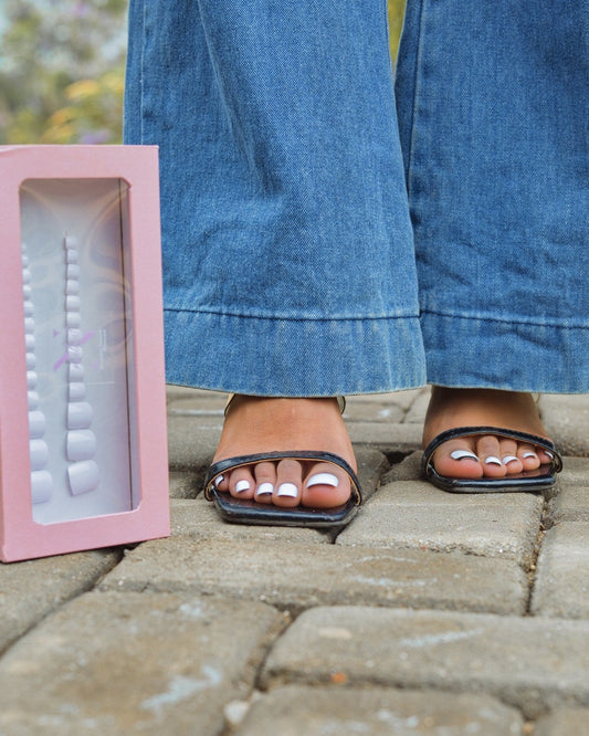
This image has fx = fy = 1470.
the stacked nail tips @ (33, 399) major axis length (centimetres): 14.8
